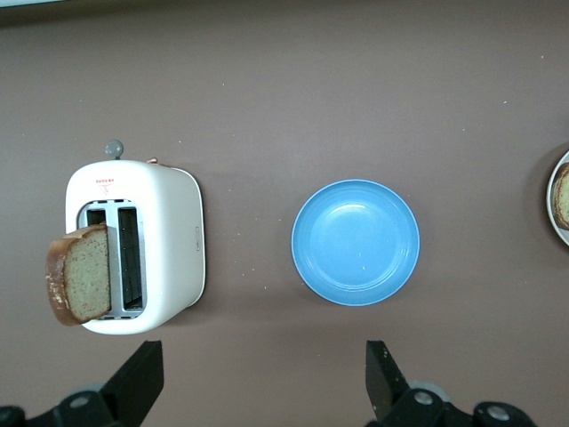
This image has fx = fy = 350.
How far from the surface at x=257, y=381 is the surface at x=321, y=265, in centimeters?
22.8 cm
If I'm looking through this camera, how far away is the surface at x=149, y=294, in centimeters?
42.5 cm
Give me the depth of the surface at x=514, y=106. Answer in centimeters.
53.4 cm
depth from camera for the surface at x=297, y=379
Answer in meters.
0.576 m
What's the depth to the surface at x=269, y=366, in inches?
22.8 in
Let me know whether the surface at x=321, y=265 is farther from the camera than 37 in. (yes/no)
No
